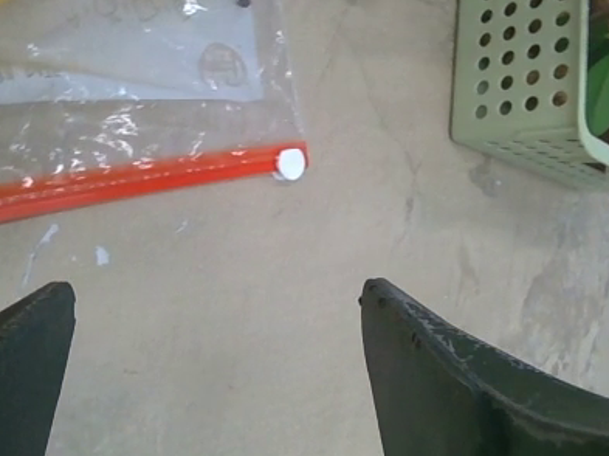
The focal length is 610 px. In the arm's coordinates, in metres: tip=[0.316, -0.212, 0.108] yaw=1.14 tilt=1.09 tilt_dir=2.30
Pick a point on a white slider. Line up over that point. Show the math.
White slider: pixel (289, 163)
Spot straight below the gripper: (71, 282)
Gap right in the picture: about 0.098 m
Gap up in the picture: about 0.053 m
Picture right, in the arm's axes = (cos(yaw), sin(yaw)) = (cos(1.14), sin(1.14)) = (0.418, 0.909)
Picture up, in the arm's axes = (-sin(yaw), cos(yaw)) = (-0.909, 0.418)
Move = gap right * picture right + gap up * picture up = 0.098 * (0.418, 0.909) + 0.053 * (-0.909, 0.418) = (-0.007, 0.111) m
Goal = tip + move = (0.316, -0.212) + (-0.007, 0.111) = (0.309, -0.101) m
Distance to move = sqrt((-0.007)^2 + 0.111^2) = 0.111 m
Lined up to begin with (within 0.02 m)? 0.111 >= 0.02, so no
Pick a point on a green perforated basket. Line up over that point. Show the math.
Green perforated basket: pixel (530, 16)
Spot straight below the gripper: (71, 282)
Gap right in the picture: about 0.235 m
Gap up in the picture: about 0.144 m
Picture right, in the arm's axes = (cos(yaw), sin(yaw)) = (cos(1.14), sin(1.14)) = (0.418, 0.909)
Picture up, in the arm's axes = (-sin(yaw), cos(yaw)) = (-0.909, 0.418)
Move = gap right * picture right + gap up * picture up = 0.235 * (0.418, 0.909) + 0.144 * (-0.909, 0.418) = (-0.033, 0.274) m
Goal = tip + move = (0.316, -0.212) + (-0.033, 0.274) = (0.283, 0.062) m
Distance to move = sqrt((-0.033)^2 + 0.274^2) = 0.276 m
Lined up to begin with (within 0.02 m)? 0.276 >= 0.02, so no
